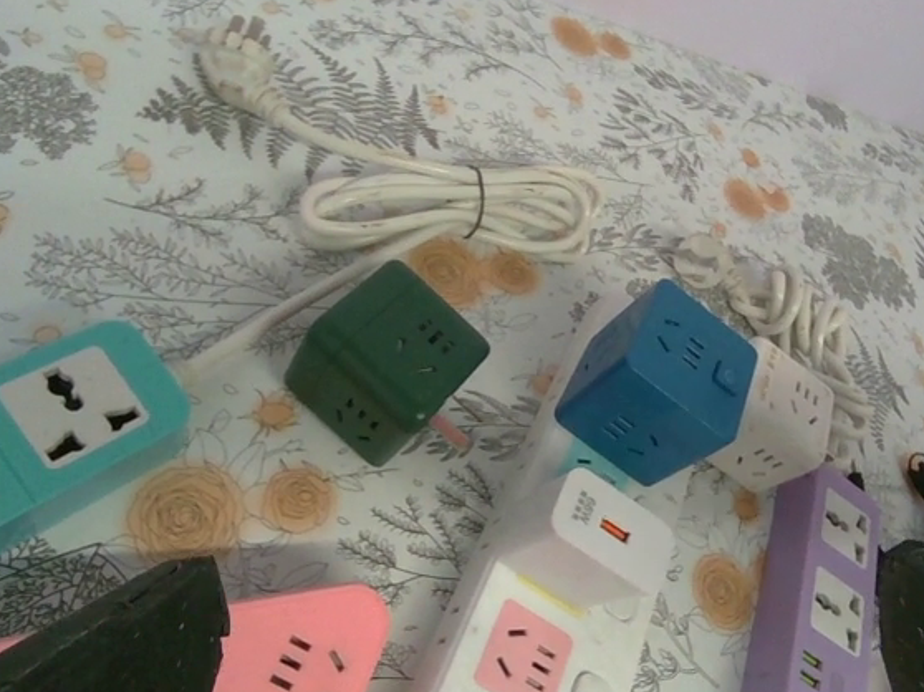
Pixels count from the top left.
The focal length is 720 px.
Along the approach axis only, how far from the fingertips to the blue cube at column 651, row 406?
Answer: 18.4 centimetres.
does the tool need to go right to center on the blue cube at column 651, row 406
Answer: Yes.
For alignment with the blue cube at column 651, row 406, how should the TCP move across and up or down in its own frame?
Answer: Right: 4.4 centimetres, down: 8.0 centimetres.
